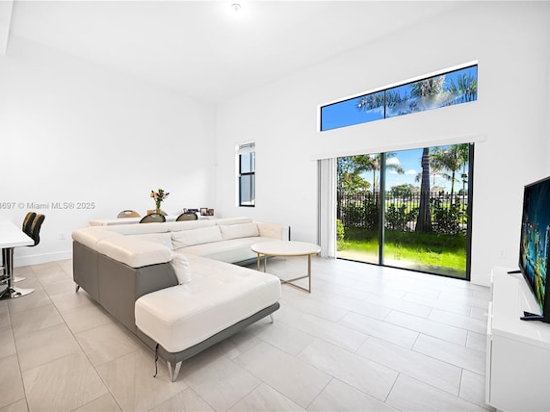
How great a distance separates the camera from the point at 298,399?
56.6 inches

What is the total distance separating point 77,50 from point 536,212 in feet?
21.5

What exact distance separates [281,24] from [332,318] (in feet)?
13.0

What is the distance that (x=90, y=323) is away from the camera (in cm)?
229

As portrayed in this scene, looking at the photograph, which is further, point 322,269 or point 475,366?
point 322,269

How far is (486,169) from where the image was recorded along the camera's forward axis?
319 centimetres

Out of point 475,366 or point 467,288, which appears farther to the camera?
point 467,288

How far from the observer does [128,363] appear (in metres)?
1.75

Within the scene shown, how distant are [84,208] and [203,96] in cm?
372

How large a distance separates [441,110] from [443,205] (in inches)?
52.9

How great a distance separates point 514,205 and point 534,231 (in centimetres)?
174

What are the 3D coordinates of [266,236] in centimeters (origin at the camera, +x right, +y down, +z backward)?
(-15, 55, -466)

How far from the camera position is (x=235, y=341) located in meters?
2.01

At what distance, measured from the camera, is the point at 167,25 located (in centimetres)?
381

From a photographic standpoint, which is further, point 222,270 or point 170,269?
point 222,270

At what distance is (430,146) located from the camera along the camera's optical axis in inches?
143

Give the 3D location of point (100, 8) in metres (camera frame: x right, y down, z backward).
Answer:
(-2.32, -2.64, -3.47)

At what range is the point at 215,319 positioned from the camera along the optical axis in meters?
1.71

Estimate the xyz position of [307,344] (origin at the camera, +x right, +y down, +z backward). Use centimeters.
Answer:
(25, 106, -197)

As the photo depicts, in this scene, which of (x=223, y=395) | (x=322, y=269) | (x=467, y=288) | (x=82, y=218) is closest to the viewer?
(x=223, y=395)

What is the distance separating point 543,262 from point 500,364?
62 cm

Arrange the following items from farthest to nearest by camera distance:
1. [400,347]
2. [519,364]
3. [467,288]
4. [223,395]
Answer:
[467,288] → [400,347] → [223,395] → [519,364]

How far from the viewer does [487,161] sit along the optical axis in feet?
10.4
